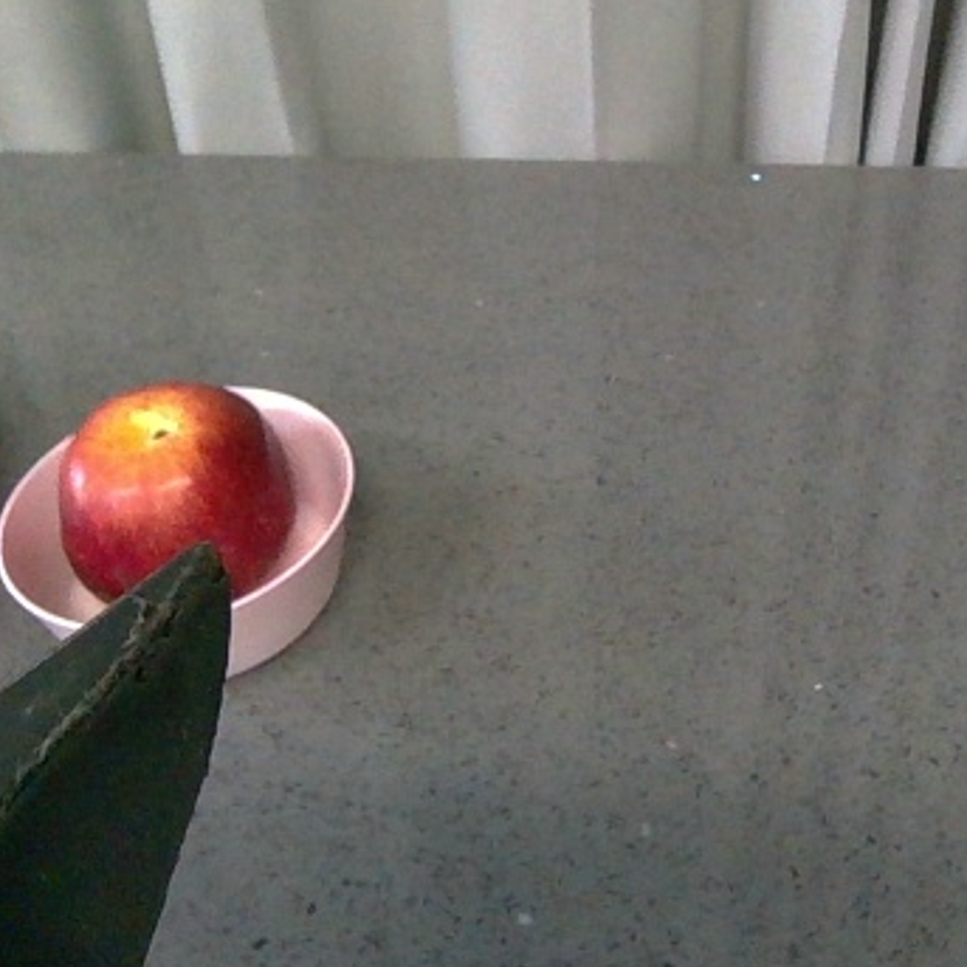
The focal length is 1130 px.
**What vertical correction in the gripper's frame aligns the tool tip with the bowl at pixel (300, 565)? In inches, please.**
6.9 down

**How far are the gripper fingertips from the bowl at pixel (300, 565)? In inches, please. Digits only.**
11.0

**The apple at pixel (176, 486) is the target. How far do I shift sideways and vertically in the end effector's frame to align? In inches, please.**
5.6 to the left, 6.0 down

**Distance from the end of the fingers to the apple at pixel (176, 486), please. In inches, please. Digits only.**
11.4

